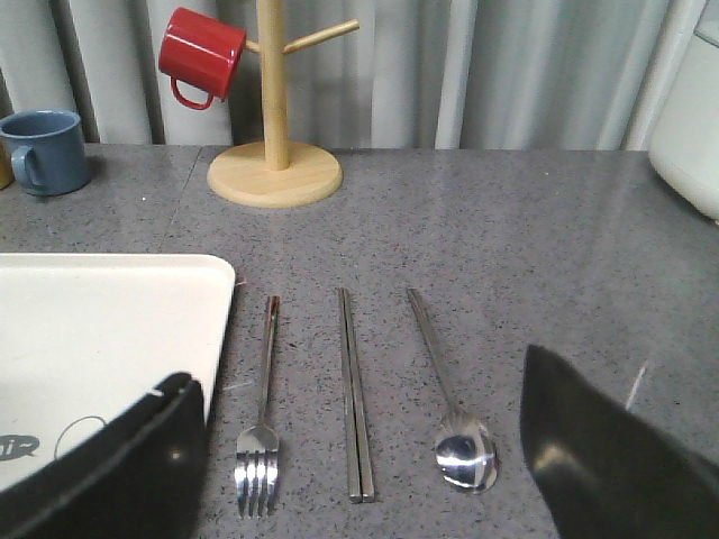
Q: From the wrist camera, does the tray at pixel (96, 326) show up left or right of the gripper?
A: Left
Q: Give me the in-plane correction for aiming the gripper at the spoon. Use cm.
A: Right 6.1 cm, then down 15.5 cm
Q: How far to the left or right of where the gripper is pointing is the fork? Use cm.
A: Left 6.1 cm
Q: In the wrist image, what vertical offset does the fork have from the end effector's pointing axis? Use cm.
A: Down 14.4 cm
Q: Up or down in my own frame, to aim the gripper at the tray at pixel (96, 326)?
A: Down
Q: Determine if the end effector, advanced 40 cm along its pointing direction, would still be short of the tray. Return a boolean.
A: False
